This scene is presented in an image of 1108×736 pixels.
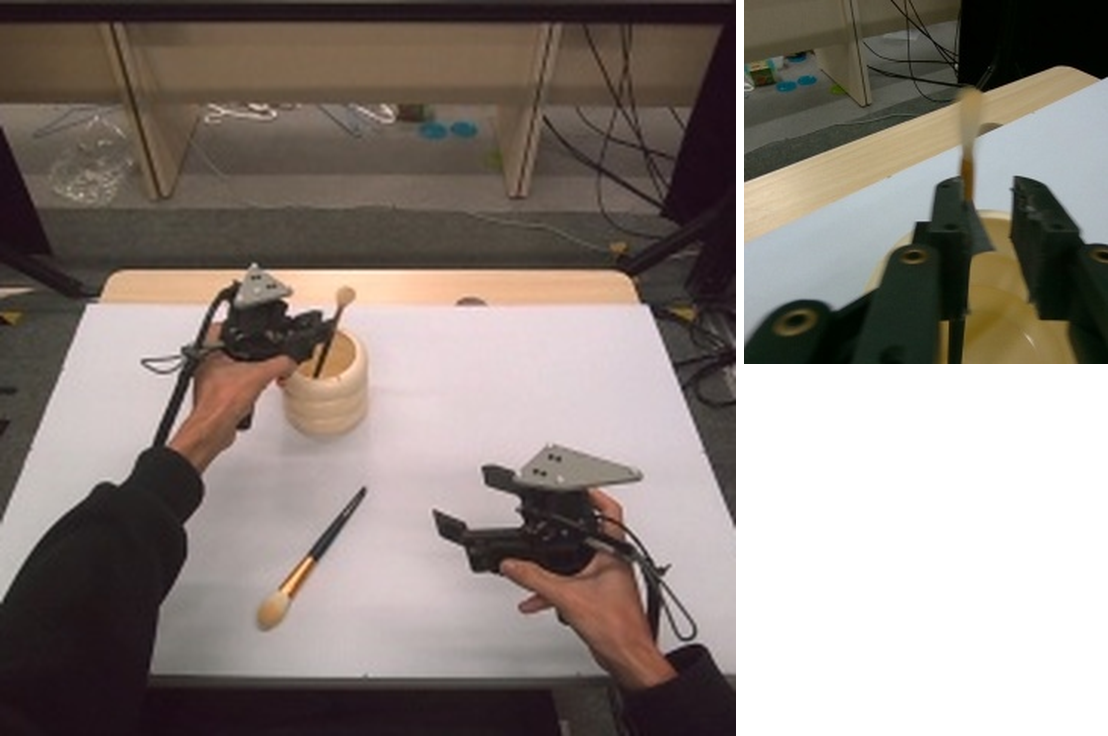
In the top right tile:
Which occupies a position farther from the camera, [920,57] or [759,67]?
[920,57]

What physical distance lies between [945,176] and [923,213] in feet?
0.162

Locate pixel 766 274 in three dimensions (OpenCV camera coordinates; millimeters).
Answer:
(-112, 65, 246)

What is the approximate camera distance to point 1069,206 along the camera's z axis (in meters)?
0.277

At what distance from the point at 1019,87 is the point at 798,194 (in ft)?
1.109

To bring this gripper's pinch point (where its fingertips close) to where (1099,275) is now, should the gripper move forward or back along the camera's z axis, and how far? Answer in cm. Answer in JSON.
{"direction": "back", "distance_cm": 4.9}

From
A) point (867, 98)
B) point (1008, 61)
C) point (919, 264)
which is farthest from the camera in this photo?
point (867, 98)

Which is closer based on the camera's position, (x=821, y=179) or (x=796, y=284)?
(x=796, y=284)

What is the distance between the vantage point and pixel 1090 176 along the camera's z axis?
30.4cm

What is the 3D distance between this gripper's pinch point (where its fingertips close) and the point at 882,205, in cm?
18.6

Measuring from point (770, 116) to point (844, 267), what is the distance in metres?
1.604

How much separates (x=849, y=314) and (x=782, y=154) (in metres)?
1.495

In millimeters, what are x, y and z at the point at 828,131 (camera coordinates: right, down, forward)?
(-438, -231, 1552)

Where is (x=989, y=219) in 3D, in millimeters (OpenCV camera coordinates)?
(27, 16, 140)

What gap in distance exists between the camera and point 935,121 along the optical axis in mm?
421

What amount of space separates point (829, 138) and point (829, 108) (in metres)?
0.258

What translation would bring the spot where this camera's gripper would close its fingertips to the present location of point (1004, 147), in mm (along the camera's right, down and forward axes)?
(61, -44, 229)

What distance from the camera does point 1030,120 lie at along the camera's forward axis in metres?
0.378

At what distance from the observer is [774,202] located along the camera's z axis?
0.325 metres

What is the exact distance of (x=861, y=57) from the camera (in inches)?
60.41

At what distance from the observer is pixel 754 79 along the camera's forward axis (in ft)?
6.027

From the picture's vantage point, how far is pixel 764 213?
0.316 meters

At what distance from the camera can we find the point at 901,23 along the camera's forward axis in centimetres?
153.9

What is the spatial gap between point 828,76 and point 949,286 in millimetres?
2015

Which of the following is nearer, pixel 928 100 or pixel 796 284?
pixel 796 284

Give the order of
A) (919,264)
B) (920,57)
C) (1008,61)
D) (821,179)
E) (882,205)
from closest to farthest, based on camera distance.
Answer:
(919,264), (882,205), (821,179), (1008,61), (920,57)

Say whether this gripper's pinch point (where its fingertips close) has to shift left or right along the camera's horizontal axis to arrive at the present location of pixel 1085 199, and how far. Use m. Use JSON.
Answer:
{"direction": "right", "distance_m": 0.122}
